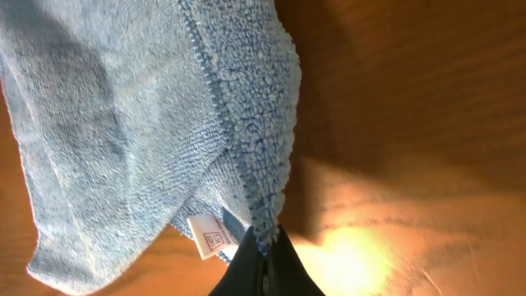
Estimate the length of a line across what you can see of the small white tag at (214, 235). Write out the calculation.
Real size ≈ 1.6 cm
Opposite edges: (196, 242), (227, 231)
Size in the image = sqrt((227 - 196)^2 + (242 - 231)^2) = 33 px
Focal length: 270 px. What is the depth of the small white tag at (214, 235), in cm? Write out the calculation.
Distance = focal length * real size / size in the image = 270 * 1.6 / 33 = 13.1 cm
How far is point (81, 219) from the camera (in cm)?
17.6
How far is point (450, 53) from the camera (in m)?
0.095
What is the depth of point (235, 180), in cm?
12.4
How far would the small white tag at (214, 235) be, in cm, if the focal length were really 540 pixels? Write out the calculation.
Distance = focal length * real size / size in the image = 540 * 1.6 / 33 = 26.2 cm
